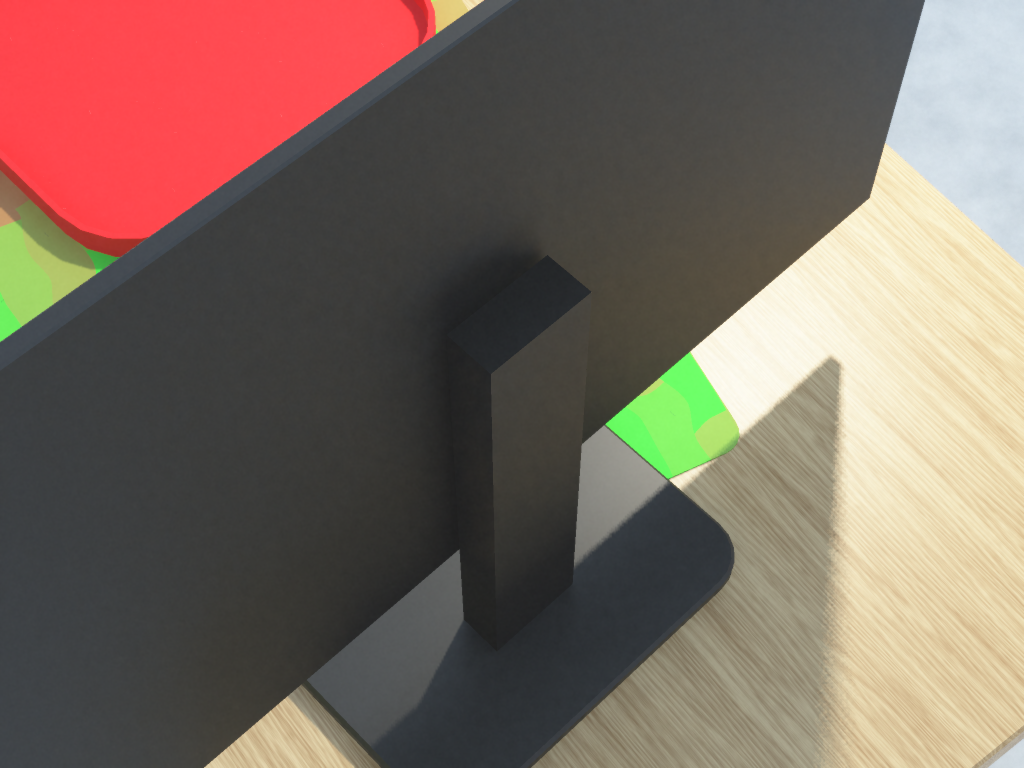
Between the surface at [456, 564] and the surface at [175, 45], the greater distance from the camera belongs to the surface at [175, 45].
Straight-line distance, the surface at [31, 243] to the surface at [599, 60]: 52.7 cm.
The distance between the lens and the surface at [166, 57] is 112.5 cm.
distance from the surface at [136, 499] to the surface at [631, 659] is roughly 37.4 cm
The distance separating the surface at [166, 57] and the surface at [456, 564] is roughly 40.9 cm.
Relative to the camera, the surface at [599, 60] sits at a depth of 63.4 cm.
